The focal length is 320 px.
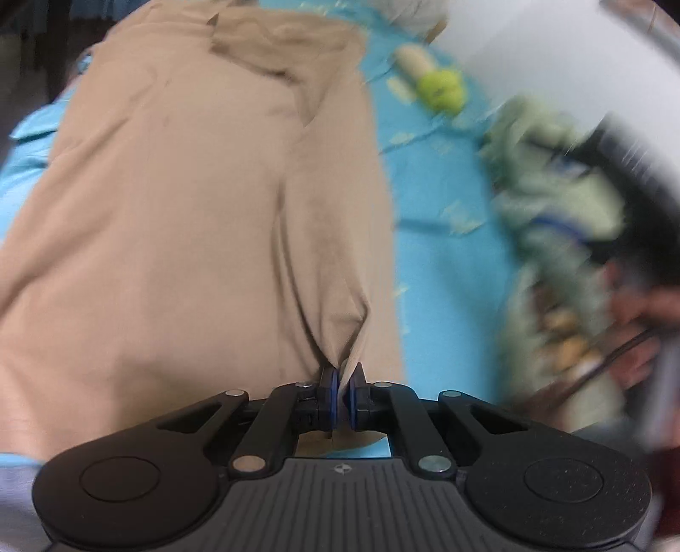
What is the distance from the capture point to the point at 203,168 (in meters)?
0.206

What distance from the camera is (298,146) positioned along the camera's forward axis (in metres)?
0.247

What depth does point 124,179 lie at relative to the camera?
0.565ft

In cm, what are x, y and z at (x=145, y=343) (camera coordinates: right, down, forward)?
(-10.9, 2.6, 14.9)

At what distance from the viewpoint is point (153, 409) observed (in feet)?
0.456

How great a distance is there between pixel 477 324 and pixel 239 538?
33.0cm

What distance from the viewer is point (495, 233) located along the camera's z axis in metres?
0.450

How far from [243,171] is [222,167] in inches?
0.64

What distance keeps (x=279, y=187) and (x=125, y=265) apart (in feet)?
0.408

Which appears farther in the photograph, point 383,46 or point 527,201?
point 383,46

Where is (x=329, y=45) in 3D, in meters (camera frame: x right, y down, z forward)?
(-0.019, -0.347, 0.339)

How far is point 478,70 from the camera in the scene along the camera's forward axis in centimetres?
107.5

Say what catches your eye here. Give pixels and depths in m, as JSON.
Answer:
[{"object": "teal bed sheet", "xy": [442, 255], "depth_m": 0.332}, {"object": "tan garment", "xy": [191, 212], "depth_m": 0.190}]

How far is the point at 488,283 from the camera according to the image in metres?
0.373

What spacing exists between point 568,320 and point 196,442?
0.441 m

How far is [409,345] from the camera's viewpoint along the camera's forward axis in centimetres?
26.3

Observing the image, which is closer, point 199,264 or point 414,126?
point 199,264

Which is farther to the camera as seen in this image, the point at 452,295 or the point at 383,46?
the point at 383,46
